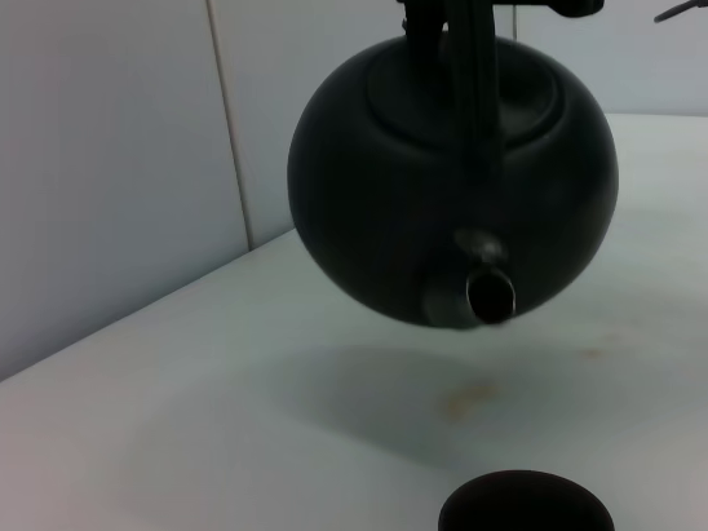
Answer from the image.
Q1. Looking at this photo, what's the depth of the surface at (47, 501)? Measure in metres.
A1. 0.314m

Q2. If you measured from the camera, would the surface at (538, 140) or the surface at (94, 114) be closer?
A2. The surface at (538, 140)

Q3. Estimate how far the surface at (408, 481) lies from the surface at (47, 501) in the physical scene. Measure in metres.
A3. 0.144m

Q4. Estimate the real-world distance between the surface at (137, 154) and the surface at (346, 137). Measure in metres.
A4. 0.241m

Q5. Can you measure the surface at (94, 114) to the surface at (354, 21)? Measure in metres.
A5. 0.230m

